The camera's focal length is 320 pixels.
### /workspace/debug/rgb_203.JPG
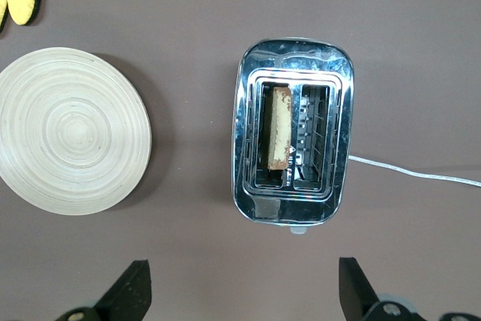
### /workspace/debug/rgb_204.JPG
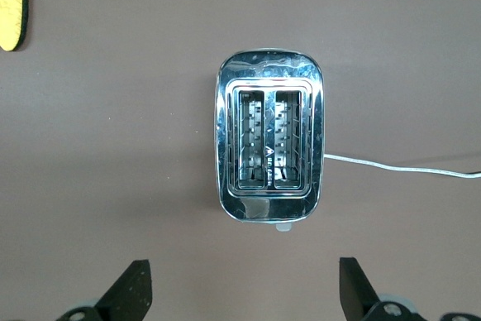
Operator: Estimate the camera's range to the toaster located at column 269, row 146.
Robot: 457 mm
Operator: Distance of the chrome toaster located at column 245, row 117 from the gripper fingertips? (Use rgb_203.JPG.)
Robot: 270 mm
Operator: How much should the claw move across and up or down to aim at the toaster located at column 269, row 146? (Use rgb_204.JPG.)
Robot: Right 17 mm; up 27 mm
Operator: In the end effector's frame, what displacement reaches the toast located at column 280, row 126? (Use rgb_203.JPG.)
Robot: Right 30 mm; up 60 mm; forward 224 mm
